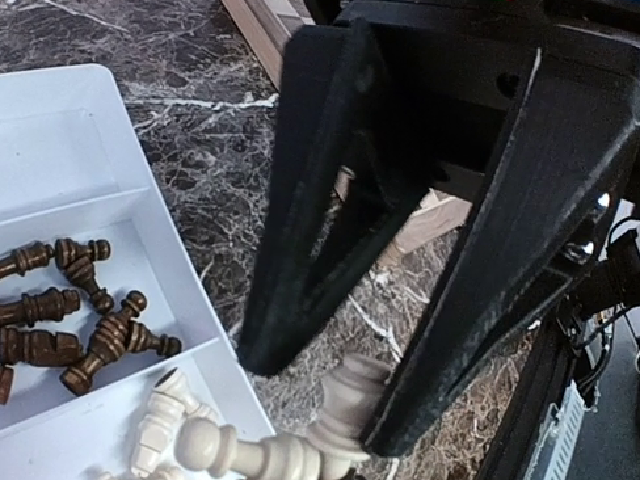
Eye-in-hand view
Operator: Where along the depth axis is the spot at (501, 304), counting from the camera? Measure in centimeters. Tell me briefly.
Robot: The distance between the lens and the spot at (501, 304) is 7.1 centimeters.
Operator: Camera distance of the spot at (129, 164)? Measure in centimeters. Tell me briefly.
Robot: The depth of the spot at (129, 164) is 21.6 centimeters.
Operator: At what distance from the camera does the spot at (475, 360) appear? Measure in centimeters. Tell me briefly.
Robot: Along the camera's viewing axis, the spot at (475, 360) is 8.8 centimeters out.
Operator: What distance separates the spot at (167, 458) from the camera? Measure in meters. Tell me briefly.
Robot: The spot at (167, 458) is at a depth of 0.180 meters.
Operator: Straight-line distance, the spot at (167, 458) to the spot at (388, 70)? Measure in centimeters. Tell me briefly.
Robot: The spot at (167, 458) and the spot at (388, 70) sit about 18.1 centimeters from each other.
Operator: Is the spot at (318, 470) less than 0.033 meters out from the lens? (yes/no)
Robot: No
